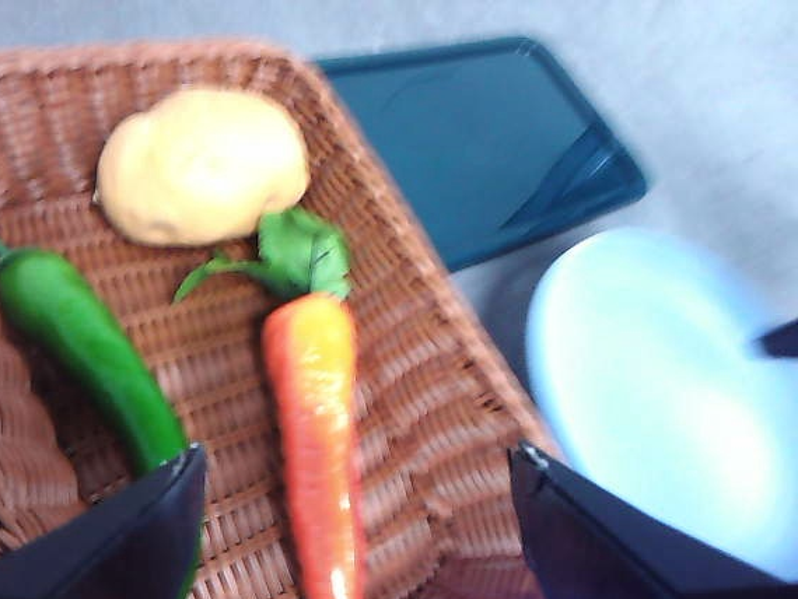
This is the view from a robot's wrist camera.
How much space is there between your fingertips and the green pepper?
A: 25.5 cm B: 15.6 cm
B
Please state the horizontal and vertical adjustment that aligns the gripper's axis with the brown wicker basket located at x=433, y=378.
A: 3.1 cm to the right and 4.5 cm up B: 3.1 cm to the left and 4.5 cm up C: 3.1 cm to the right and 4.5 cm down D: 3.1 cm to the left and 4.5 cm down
C
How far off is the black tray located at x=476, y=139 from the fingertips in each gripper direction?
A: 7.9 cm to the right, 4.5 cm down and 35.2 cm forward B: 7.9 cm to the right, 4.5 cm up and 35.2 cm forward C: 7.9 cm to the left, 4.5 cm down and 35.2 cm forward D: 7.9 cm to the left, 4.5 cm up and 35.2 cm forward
B
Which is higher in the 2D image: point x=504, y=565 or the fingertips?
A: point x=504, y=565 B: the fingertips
B
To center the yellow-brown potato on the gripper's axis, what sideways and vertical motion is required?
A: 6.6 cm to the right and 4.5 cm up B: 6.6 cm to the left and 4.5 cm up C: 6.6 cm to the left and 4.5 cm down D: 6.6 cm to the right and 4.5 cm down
B
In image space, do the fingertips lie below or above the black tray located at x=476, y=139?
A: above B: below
B
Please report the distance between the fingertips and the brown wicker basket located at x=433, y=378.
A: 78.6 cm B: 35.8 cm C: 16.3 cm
C
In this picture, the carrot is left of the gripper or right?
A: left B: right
A
